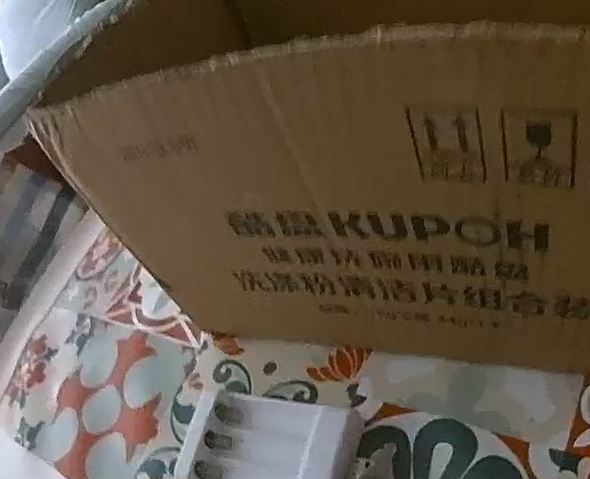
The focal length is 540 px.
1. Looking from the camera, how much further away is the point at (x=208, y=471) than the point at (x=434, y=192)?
Approx. 7.5 cm
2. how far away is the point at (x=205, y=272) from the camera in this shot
Approx. 22.3 cm
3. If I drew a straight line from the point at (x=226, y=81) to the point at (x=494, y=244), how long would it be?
Approx. 8.8 cm
